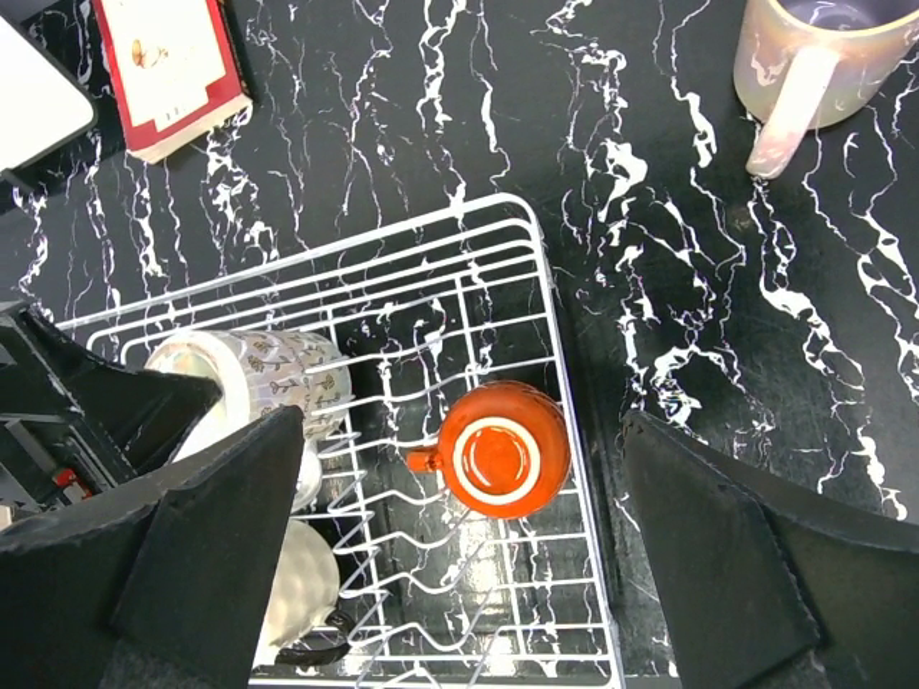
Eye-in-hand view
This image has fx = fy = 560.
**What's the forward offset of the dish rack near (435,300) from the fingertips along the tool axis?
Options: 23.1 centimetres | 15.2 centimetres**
23.1 centimetres

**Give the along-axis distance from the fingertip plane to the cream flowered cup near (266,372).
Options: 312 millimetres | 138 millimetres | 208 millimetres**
138 millimetres

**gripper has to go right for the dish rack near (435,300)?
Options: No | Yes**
No

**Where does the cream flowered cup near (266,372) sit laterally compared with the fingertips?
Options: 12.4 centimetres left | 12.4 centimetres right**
12.4 centimetres left

